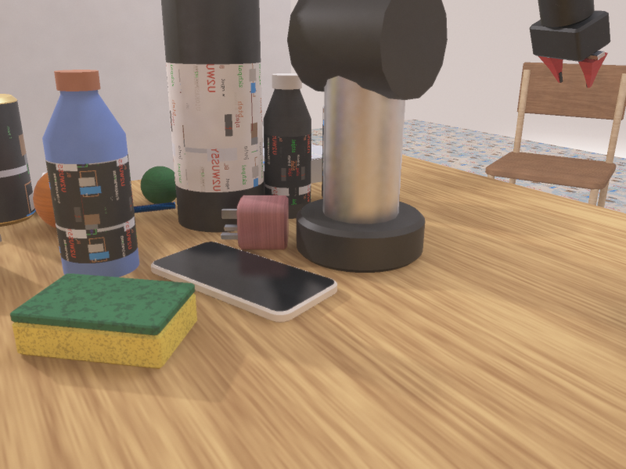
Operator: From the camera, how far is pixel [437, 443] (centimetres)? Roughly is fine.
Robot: 26
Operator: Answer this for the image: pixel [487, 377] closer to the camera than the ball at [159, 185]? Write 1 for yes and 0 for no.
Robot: 1
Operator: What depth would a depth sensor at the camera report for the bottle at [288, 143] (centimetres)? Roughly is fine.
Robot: 55
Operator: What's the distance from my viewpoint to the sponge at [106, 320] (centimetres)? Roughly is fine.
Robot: 31
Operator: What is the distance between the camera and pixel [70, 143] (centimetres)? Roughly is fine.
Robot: 39
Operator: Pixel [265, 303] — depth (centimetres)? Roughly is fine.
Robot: 38
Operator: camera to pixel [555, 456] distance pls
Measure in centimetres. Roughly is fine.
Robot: 26
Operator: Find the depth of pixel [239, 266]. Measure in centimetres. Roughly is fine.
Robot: 44
